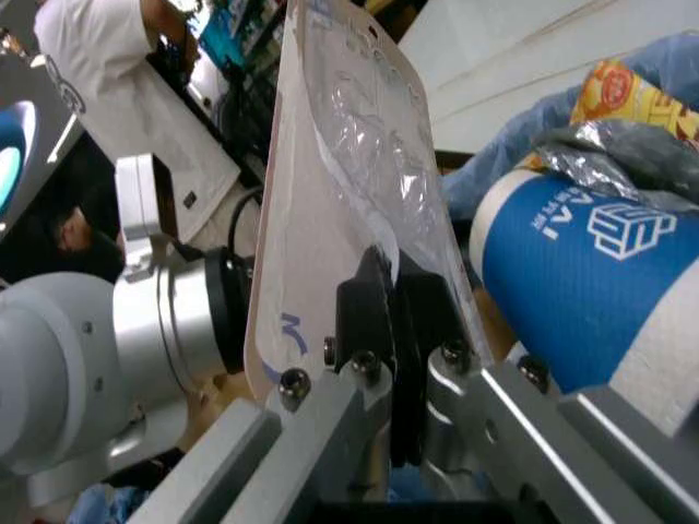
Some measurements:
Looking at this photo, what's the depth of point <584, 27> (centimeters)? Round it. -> 41
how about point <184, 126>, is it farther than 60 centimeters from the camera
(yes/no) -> Yes
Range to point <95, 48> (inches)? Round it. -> 39
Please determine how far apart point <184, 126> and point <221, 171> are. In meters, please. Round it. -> 0.16
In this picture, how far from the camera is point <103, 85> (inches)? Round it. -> 41
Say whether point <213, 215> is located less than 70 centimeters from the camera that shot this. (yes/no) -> No
